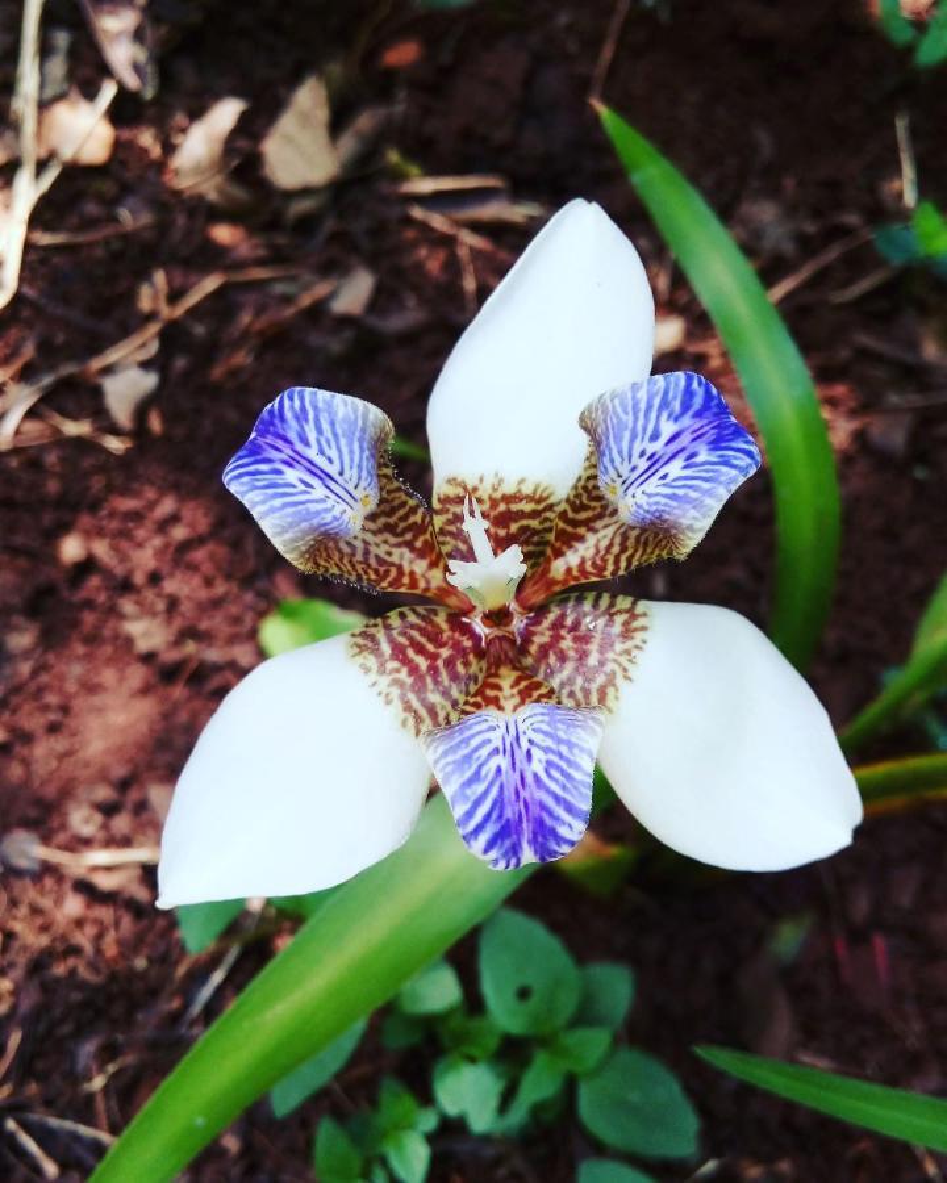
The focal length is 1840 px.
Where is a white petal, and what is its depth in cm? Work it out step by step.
Location: (543, 356)
Edges: (467, 480), (620, 230)
Apparent size = √((620 - 467)² + (480 - 230)²) = 293 px
Physical size ≈ 3.7 cm
Distance = focal length · physical size / apparent size = 1840 · 3.7 / 293 = 23.2 cm
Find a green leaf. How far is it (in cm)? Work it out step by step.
Location: (762, 387)
Edges: (604, 107), (821, 631)
Apparent size = √((821 - 604)² + (631 - 107)²) = 567 px
Physical size ≈ 7.8 cm
Distance = focal length · physical size / apparent size = 1840 · 7.8 / 567 = 25.3 cm
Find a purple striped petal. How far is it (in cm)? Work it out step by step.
Location: (518, 780)
Edges: (447, 802), (595, 756)
Apparent size = √((595 - 447)² + (802 - 756)²) = 155 px
Physical size ≈ 1.7 cm
Distance = focal length · physical size / apparent size = 1840 · 1.7 / 155 = 20.2 cm
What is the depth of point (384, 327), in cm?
32.0
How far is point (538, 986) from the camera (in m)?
0.255
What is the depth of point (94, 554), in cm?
30.6
